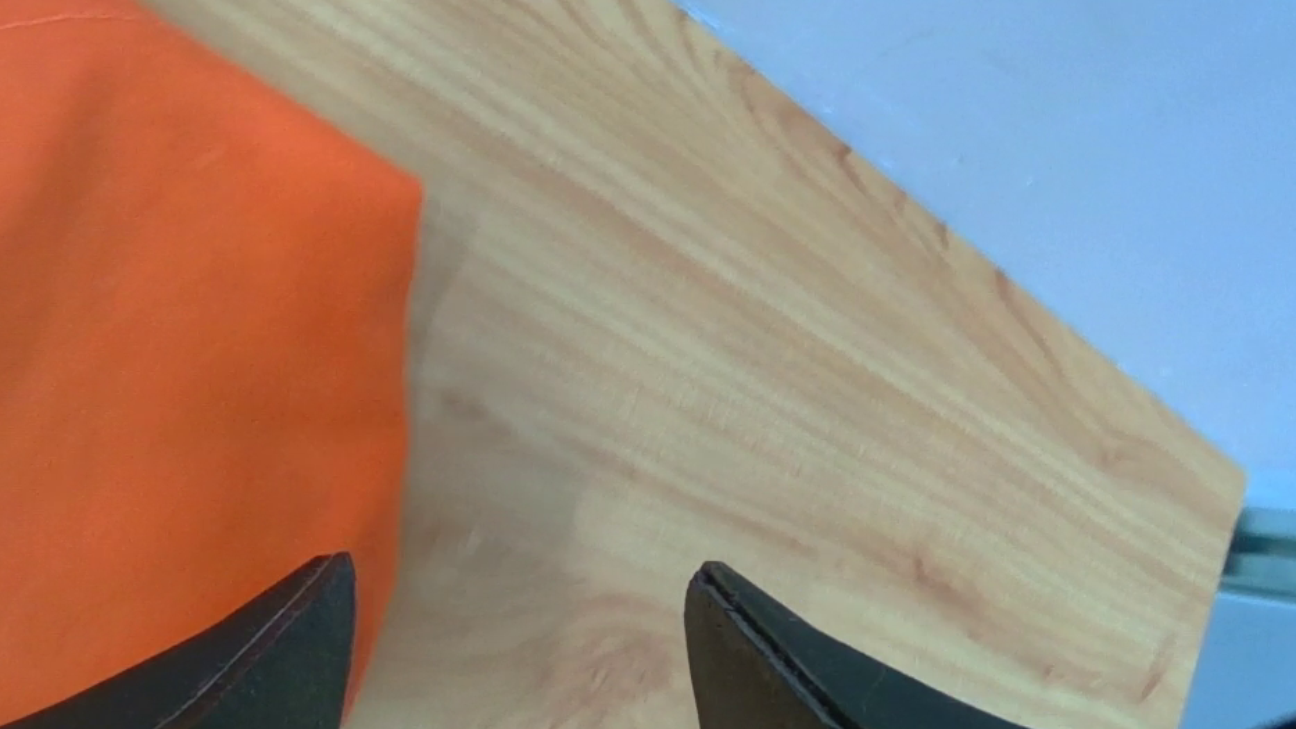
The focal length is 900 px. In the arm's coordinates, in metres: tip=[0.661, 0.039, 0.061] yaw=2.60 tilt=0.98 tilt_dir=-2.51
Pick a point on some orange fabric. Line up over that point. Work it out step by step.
Orange fabric: pixel (29, 256)
Spot straight below the gripper: (437, 562)
Error right in the image ≈ -0.071 m
Error up in the image ≈ 0.054 m
Image right, in the arm's axes = (cos(yaw), sin(yaw)) = (cos(2.60), sin(2.60)) = (-0.857, 0.516)
Image up, in the arm's axes = (-sin(yaw), cos(yaw)) = (-0.516, -0.857)
Move = error right * image right + error up * image up = -0.071 * (-0.857, 0.516) + 0.054 * (-0.516, -0.857) = (0.033, -0.083) m
Target = tip + move = (0.661, 0.039) + (0.033, -0.083) = (0.694, -0.044) m
Length of the move = sqrt(0.033^2 + (-0.083)^2) = 0.089 m
Lined up to begin with (within 0.02 m)? 0.089 >= 0.02, so no
